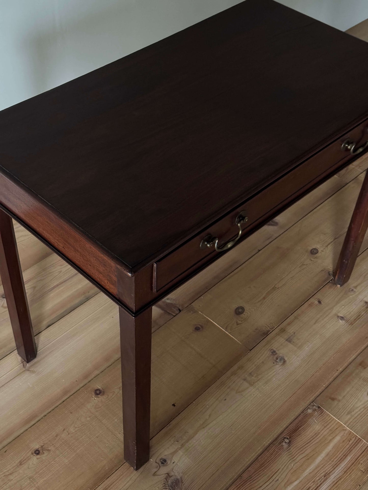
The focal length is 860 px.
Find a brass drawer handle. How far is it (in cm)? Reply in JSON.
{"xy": [229, 244], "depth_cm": 168.5}
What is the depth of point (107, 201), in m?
1.610
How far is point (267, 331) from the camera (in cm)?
228.4
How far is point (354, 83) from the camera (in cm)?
192.8
